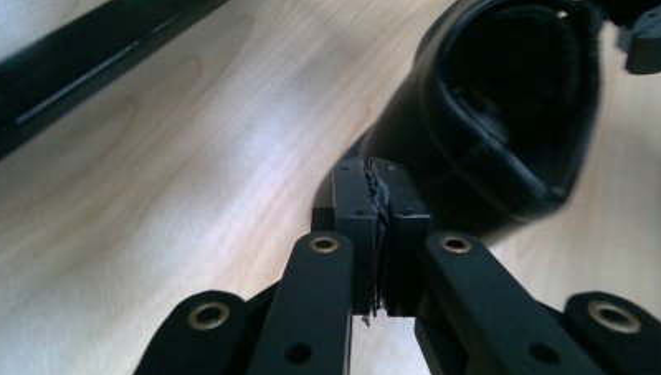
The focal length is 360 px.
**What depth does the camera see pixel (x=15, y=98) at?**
14.7 centimetres.

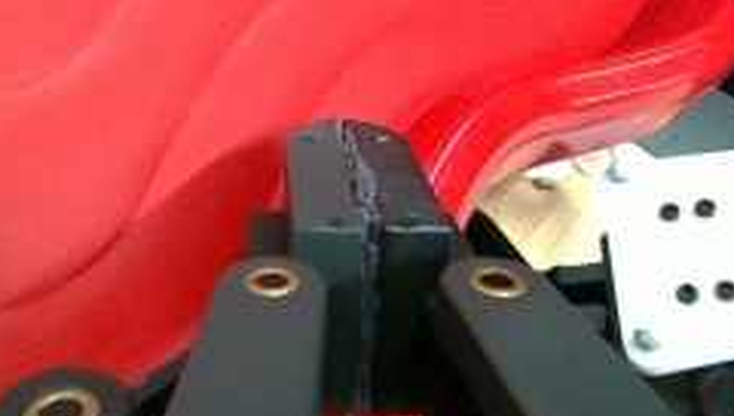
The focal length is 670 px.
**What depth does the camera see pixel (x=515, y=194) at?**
53.9 centimetres.

